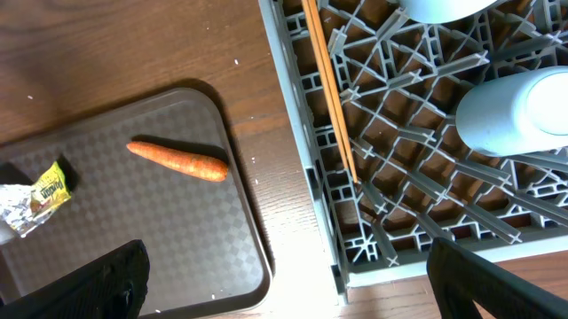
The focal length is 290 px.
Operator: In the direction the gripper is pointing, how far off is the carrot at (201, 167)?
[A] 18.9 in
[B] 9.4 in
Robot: B
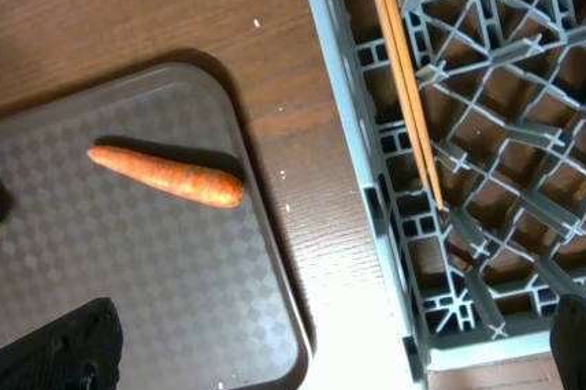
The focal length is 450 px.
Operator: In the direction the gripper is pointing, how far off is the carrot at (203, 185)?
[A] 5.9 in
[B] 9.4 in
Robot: B
